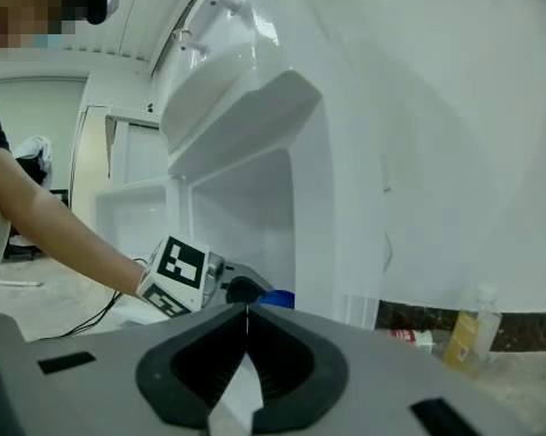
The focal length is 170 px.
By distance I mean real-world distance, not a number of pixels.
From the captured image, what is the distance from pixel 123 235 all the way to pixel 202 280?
338 millimetres

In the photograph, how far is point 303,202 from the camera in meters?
0.142

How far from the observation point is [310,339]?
64 millimetres

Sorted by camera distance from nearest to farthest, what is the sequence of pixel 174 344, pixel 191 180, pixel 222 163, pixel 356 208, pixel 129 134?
pixel 174 344
pixel 356 208
pixel 222 163
pixel 191 180
pixel 129 134

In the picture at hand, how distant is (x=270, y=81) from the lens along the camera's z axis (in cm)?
10.3

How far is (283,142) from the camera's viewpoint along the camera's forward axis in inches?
5.79

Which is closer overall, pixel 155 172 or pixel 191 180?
pixel 191 180

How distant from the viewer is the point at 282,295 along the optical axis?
0.230m

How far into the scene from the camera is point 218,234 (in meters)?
0.342

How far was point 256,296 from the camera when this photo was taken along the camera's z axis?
0.822 feet

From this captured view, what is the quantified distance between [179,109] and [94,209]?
393 mm

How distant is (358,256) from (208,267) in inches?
6.59

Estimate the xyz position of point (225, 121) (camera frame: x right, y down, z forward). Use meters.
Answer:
(-0.041, -0.090, 0.144)

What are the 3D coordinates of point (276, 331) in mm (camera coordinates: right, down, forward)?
(4, 56, 77)

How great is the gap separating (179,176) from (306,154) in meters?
0.267

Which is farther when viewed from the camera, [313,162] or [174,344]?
[313,162]

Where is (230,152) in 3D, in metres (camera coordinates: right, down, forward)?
(-0.048, -0.077, 0.189)

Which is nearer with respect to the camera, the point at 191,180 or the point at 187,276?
the point at 187,276

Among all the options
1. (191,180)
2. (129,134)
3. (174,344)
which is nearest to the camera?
(174,344)

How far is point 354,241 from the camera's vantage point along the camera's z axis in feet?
0.408

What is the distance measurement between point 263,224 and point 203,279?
237mm

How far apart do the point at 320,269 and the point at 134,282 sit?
0.234 metres

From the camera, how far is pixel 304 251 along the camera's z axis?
143 mm
